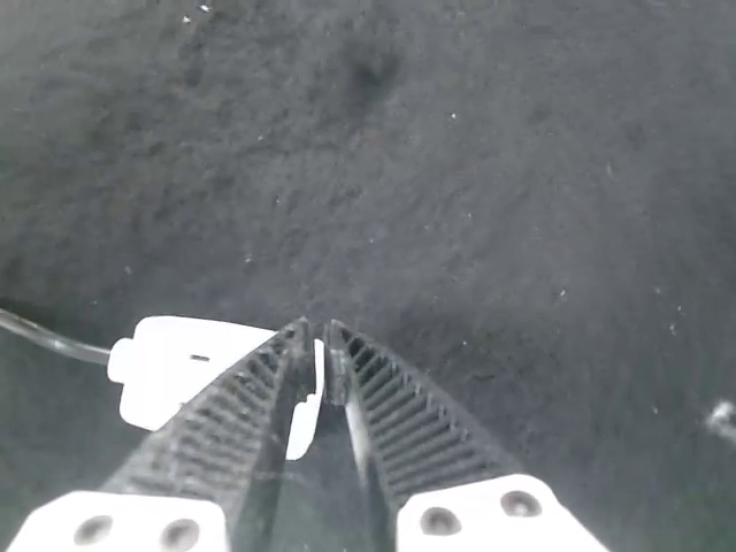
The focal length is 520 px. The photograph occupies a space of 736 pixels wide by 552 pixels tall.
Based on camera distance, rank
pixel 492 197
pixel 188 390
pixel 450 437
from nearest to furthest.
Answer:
pixel 450 437, pixel 188 390, pixel 492 197

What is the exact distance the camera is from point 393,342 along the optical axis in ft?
0.494

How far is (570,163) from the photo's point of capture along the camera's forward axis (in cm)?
15.5

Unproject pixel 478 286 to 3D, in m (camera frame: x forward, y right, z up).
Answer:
(0.152, 0.034, -0.005)

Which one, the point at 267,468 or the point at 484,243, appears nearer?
the point at 267,468

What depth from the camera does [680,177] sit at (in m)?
0.154

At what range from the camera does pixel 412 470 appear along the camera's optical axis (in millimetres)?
86

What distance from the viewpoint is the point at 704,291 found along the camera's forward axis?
0.493ft

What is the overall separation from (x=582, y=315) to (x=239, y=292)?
0.325ft

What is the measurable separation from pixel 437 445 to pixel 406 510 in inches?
0.63

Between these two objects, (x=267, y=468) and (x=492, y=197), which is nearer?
(x=267, y=468)

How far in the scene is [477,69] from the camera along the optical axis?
0.158m

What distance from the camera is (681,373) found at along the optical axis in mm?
148

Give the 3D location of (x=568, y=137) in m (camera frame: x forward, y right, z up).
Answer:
(0.156, 0.061, 0.039)

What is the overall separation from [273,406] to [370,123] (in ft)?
0.305

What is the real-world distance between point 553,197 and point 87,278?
13.9 centimetres

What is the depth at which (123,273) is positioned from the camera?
154 mm
